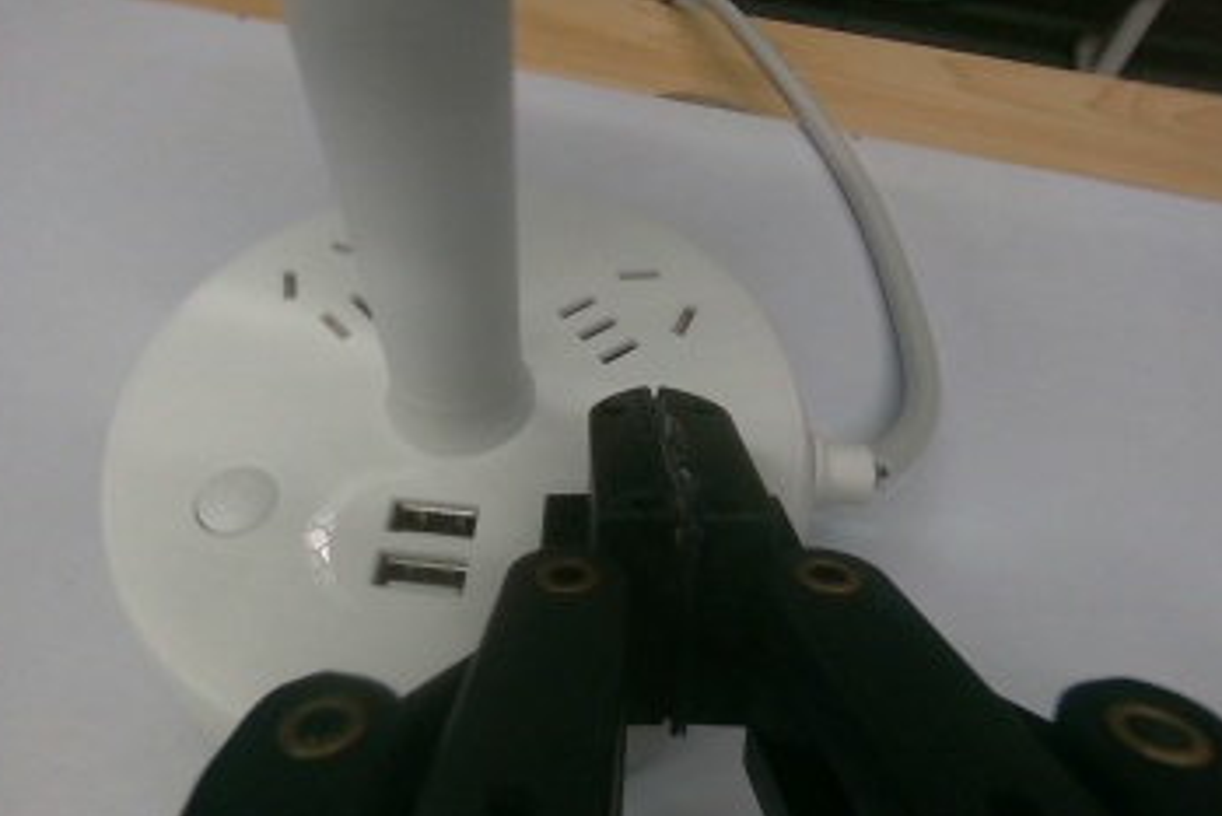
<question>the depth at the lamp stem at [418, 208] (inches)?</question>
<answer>3.4 in</answer>
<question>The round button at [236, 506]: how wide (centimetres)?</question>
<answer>1.3 cm</answer>
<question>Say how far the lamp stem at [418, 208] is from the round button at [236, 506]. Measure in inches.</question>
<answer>2.3 in</answer>
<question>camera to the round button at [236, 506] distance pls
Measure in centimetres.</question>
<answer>11.6 cm</answer>
